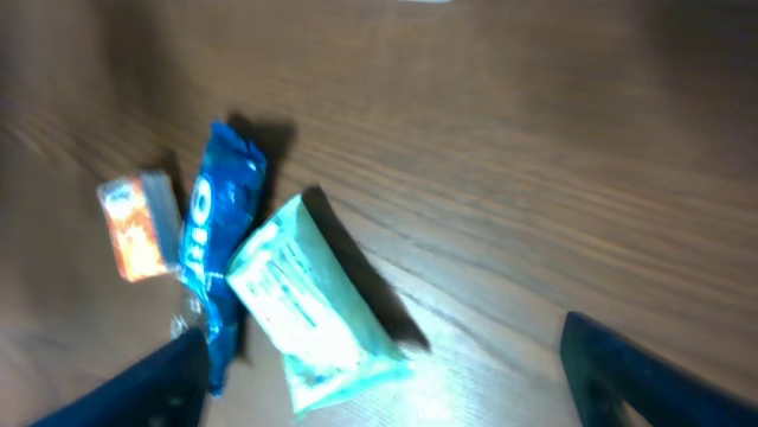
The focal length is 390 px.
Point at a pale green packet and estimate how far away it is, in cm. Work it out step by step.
Location: (288, 279)
Edges: (253, 235), (356, 393)
Apparent size = sqrt((356 - 253)^2 + (393 - 235)^2) = 189 px
Physical size: about 11.1 cm
Distance = focal length * physical size / apparent size = 390 * 11.1 / 189 = 22.9 cm
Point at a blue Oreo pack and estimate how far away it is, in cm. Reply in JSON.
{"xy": [232, 167], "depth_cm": 24.0}
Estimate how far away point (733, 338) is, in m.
0.172
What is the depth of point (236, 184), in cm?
24.0
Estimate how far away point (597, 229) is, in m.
0.188
